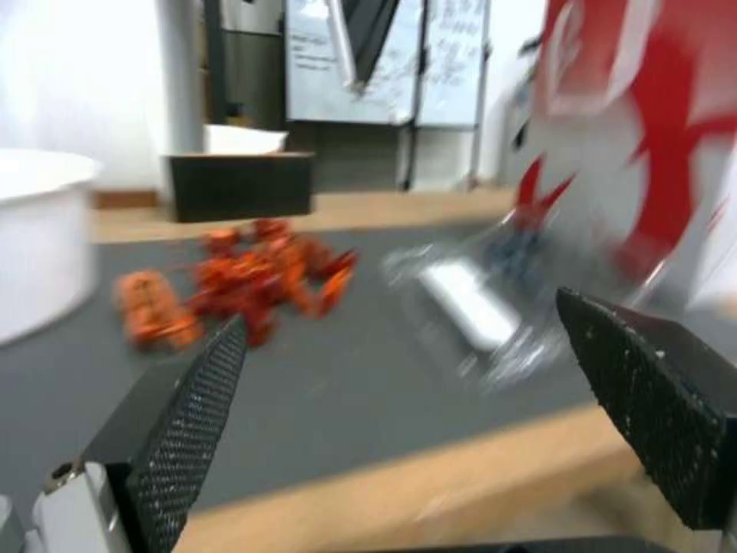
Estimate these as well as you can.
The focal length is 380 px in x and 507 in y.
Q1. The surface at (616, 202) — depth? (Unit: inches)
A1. The depth of the surface at (616, 202) is 18.3 inches.

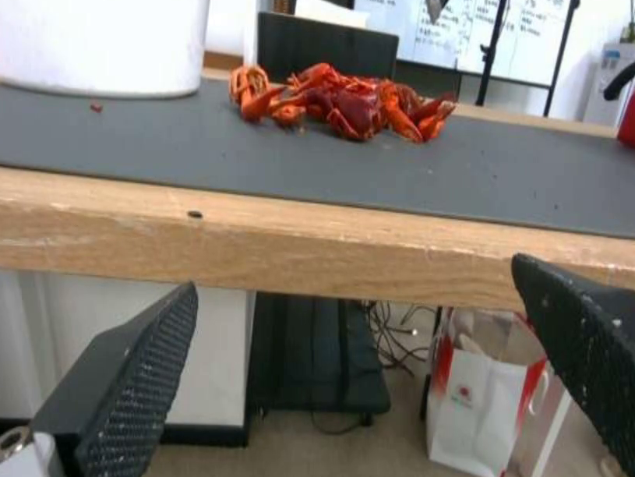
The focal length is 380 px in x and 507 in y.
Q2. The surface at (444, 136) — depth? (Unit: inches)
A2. The depth of the surface at (444, 136) is 15.0 inches.

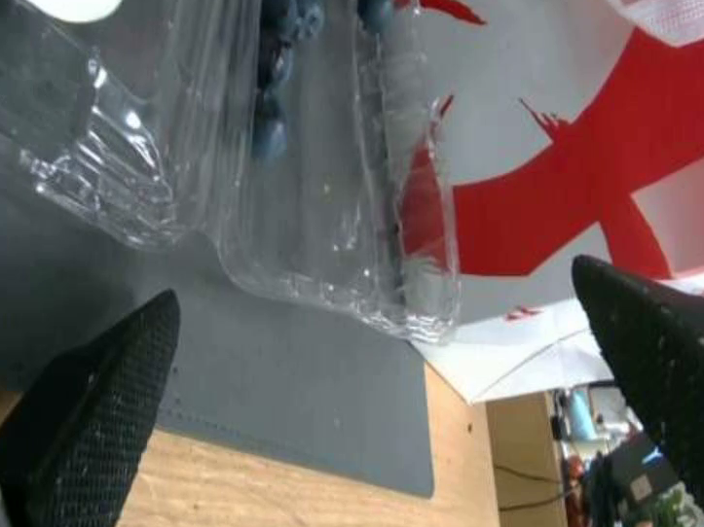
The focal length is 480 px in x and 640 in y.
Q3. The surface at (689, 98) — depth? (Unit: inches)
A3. The depth of the surface at (689, 98) is 10.8 inches.

